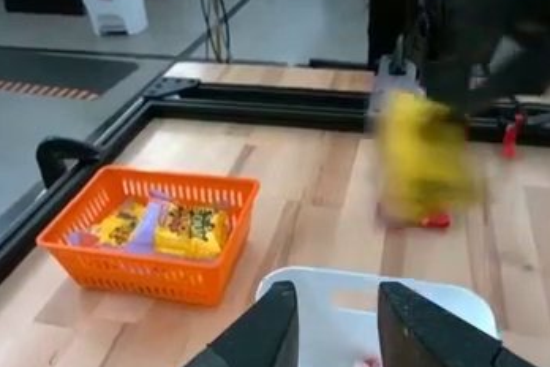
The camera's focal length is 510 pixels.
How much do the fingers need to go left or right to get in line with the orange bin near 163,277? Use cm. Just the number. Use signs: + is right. -10.8
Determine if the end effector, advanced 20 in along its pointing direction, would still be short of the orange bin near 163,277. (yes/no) No.
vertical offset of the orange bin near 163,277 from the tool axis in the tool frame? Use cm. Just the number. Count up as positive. -12.3
